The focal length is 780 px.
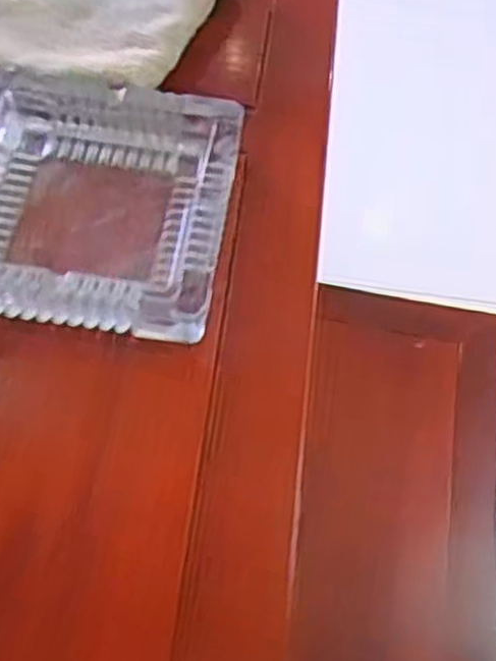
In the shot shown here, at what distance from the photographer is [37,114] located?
56.3cm

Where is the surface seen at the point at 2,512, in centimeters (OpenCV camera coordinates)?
(-14.4, 10.7, 47.2)

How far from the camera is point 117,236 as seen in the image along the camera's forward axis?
0.522 metres

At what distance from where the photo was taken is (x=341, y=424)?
0.843 meters

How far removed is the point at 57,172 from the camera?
555 mm

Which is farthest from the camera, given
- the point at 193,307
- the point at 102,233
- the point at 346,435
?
the point at 346,435

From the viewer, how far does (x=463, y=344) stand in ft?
2.793

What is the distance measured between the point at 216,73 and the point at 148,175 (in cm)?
13.3

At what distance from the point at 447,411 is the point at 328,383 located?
0.447 feet

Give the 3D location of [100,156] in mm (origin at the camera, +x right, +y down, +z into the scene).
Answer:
(-104, -124, 567)

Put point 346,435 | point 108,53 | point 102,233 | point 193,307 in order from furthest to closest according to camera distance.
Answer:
point 346,435, point 108,53, point 102,233, point 193,307

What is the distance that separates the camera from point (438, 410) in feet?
2.782

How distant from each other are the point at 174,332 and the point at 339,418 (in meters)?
0.412

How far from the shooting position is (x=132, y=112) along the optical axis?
546 millimetres

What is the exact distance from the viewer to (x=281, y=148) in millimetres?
613

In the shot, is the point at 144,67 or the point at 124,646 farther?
the point at 144,67

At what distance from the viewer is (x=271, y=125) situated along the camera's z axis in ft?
2.077

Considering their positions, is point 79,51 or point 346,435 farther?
point 346,435

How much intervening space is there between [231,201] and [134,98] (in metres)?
0.098

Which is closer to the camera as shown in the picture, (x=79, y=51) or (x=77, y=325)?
(x=77, y=325)

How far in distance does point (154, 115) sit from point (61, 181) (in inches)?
3.10

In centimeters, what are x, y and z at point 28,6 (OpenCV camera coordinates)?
(-16.7, -24.8, 61.5)

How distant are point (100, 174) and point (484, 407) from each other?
510 millimetres
